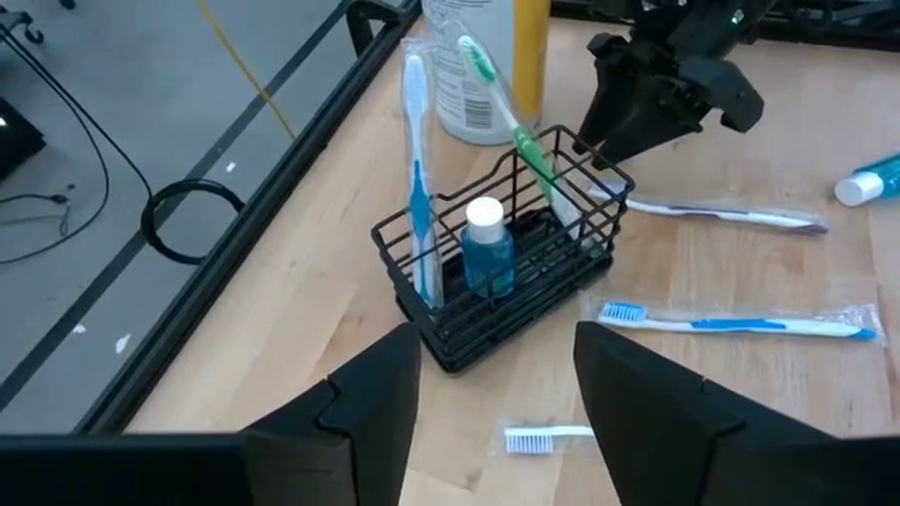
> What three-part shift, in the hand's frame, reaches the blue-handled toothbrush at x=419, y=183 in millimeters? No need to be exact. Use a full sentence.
Relative to the gripper's fingertips, the blue-handled toothbrush at x=419, y=183 is positioned 30mm left, 6mm up and 163mm forward.
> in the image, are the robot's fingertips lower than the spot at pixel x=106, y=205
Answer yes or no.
Yes.
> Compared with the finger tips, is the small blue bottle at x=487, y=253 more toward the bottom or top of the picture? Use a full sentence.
The small blue bottle at x=487, y=253 is closer to the top edge than the finger tips.
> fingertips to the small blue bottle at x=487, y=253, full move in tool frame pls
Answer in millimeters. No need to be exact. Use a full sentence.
Using the gripper's own axes, the move from the fingertips to the small blue bottle at x=487, y=253 is 10mm right, 41mm down and 177mm forward.
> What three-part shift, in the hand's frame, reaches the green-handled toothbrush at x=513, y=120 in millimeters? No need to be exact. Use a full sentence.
Relative to the gripper's fingertips, the green-handled toothbrush at x=513, y=120 is positioned 27mm right, 39mm up and 200mm forward.
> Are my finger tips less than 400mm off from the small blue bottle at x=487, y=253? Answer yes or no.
Yes.
